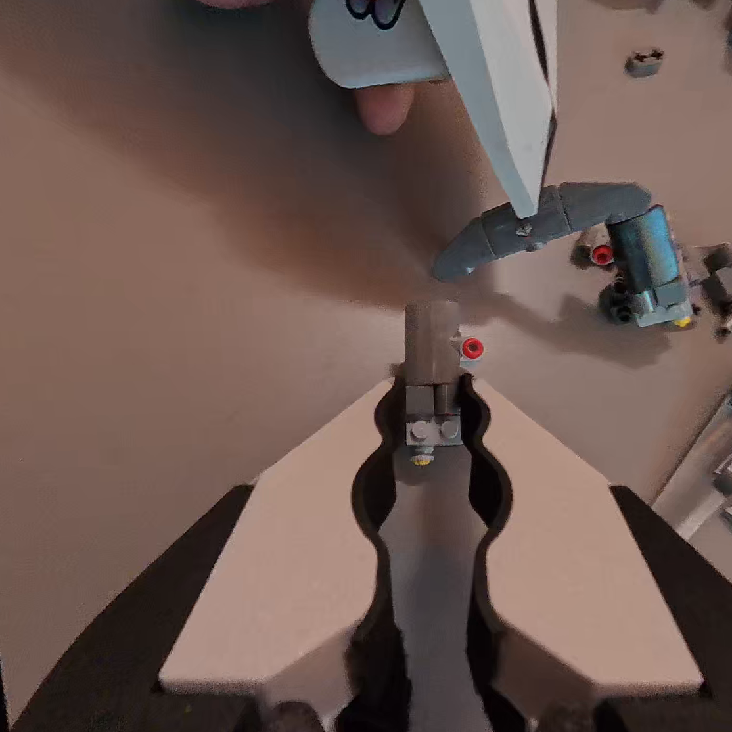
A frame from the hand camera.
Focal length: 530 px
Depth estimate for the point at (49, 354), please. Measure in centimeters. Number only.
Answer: 16.7
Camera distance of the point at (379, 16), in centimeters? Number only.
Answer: 14.6
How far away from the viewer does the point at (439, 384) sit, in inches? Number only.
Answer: 5.7
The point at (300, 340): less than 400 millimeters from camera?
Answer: yes
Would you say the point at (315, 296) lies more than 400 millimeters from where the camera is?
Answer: no
